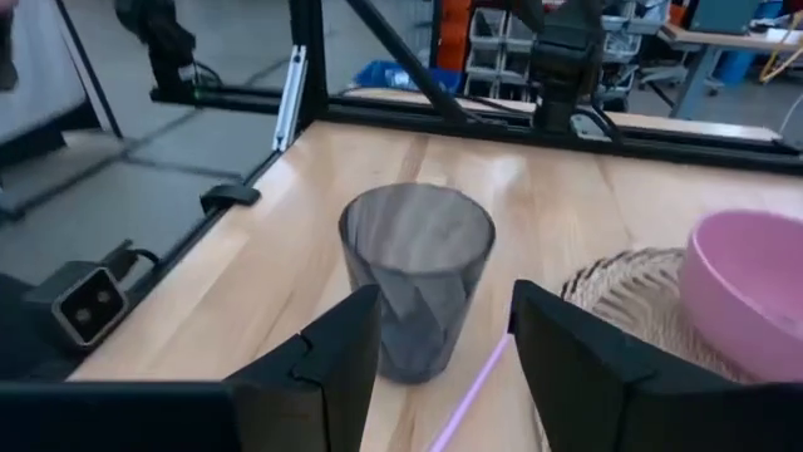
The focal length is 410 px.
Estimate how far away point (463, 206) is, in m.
0.258
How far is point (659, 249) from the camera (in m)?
0.400
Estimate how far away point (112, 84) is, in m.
3.030
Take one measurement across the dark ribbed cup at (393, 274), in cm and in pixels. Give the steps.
Physical size ≈ 7.6 cm
Edge pixels: (345, 256), (469, 302)
Size in the image = √((469 − 345)² + (302 − 256)²) = 132 px
